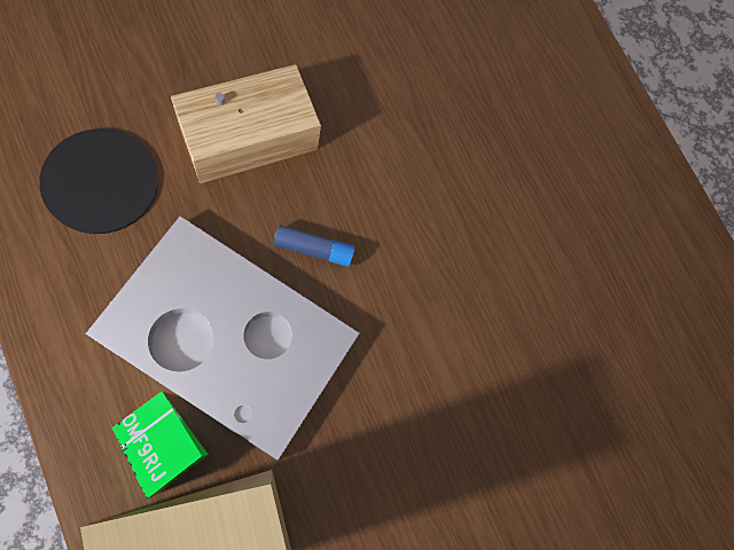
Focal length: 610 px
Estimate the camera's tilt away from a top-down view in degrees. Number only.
17

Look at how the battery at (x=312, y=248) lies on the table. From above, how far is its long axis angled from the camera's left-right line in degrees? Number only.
14

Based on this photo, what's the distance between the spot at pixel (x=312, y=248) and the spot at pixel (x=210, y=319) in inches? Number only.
4

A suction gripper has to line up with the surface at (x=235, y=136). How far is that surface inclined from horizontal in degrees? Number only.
0

